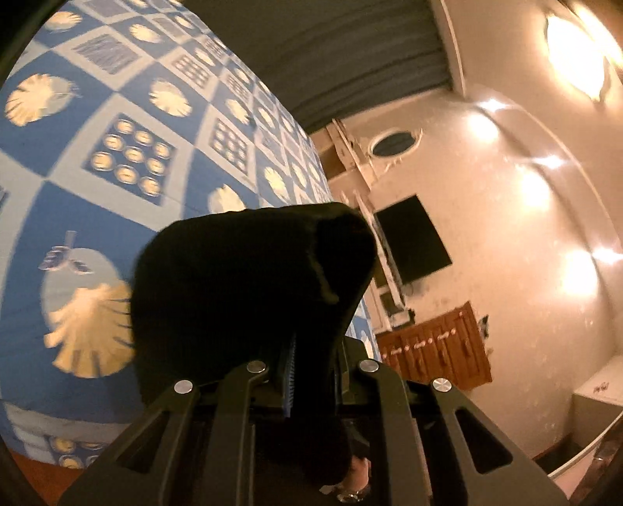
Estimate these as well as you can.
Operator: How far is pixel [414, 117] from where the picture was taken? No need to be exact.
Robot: About 2747 mm.
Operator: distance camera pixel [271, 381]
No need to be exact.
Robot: About 70 mm.
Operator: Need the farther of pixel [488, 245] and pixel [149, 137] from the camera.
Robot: Pixel [488, 245].
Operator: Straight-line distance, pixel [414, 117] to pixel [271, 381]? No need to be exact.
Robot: About 3700 mm.
